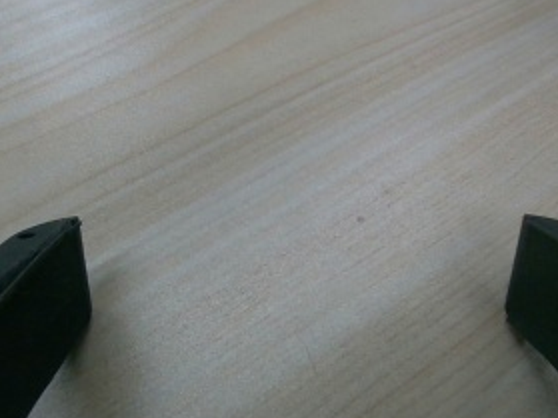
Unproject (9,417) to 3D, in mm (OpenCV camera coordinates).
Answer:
(-39, 30, 60)

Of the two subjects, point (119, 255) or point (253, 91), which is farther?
point (253, 91)

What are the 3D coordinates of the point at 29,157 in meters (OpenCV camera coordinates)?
(-0.069, -0.014, 0.116)

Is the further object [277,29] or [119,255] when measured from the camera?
[277,29]

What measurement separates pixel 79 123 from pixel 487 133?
117 millimetres

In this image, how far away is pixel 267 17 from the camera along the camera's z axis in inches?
5.59

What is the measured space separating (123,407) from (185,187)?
54 mm

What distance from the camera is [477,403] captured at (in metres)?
0.099

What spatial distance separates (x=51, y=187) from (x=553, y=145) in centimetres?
14.0

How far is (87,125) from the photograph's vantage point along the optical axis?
12.1 cm

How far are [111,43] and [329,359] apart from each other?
0.371 ft

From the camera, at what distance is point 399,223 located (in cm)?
11.4

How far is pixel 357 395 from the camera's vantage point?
0.097 metres

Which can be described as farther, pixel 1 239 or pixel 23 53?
pixel 23 53

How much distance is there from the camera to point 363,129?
0.125m

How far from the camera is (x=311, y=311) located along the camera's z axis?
104 millimetres

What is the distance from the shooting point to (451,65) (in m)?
0.137

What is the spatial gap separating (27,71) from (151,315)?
0.086m

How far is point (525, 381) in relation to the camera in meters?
0.101

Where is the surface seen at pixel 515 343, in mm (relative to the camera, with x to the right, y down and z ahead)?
(55, 32, 105)

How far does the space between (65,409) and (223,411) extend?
34mm
